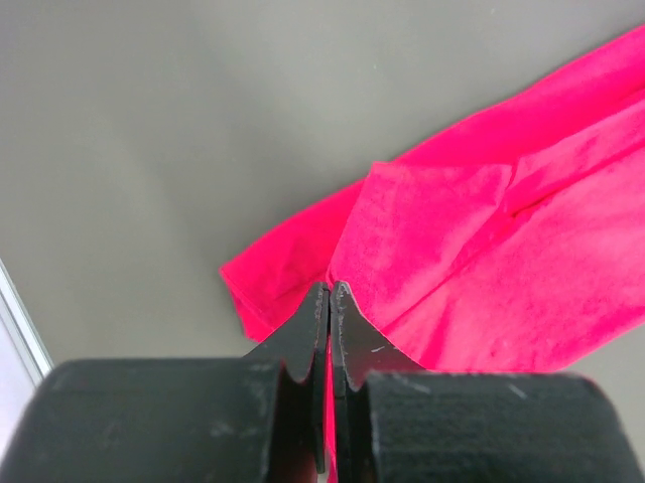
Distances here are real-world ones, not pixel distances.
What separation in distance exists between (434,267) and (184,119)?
0.837 ft

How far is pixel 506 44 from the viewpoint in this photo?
0.33 metres

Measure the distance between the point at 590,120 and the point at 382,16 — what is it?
7.76 inches

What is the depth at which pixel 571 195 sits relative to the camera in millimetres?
326

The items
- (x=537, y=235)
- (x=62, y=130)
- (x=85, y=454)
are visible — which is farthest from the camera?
(x=62, y=130)

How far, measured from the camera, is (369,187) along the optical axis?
13.12 inches

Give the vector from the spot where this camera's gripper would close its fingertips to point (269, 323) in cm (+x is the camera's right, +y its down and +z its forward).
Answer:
(-5.0, 5.0, 18.7)

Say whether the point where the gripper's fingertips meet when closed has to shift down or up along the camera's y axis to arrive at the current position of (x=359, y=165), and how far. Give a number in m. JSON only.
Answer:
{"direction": "up", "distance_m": 0.086}

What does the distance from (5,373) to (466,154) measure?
18.39 inches

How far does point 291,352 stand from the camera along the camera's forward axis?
0.272ft

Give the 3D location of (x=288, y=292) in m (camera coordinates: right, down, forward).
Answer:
(-0.033, 0.043, 0.335)

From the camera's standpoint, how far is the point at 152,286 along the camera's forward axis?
355 millimetres

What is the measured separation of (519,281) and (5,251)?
0.47 m

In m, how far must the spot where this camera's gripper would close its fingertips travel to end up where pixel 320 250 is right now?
0.19

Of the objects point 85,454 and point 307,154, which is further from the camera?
point 307,154

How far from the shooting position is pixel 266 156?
347 mm

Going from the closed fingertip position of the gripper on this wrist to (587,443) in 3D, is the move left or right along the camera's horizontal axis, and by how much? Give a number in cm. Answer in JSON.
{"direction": "right", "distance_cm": 1.9}

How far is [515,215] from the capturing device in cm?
33.1

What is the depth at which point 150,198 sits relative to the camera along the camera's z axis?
13.98 inches

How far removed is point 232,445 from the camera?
0.099 feet

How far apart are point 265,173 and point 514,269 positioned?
22.8 centimetres

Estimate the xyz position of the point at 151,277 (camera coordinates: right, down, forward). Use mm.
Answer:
(-159, 32, 355)

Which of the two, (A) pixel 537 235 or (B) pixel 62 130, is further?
(B) pixel 62 130

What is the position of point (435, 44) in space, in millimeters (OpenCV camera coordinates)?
(94, -171, 338)

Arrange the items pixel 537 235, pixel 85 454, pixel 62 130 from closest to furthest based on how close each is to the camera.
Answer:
pixel 85 454 < pixel 537 235 < pixel 62 130

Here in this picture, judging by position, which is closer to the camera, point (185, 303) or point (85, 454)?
point (85, 454)

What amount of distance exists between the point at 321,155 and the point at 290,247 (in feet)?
0.28
